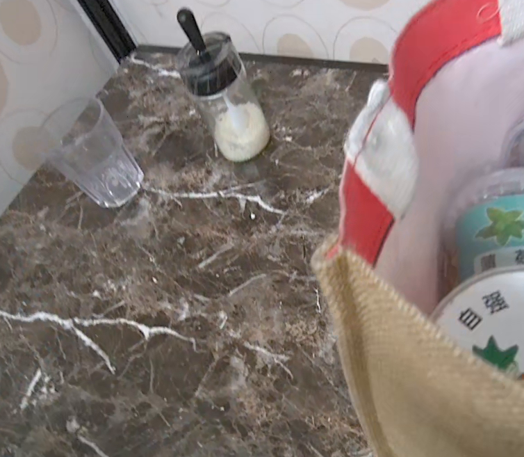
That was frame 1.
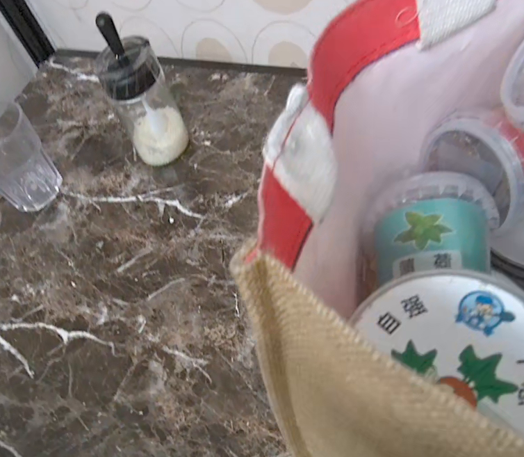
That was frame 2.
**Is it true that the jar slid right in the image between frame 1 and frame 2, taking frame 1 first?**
no

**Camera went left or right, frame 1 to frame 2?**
right

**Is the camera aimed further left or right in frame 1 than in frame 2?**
left

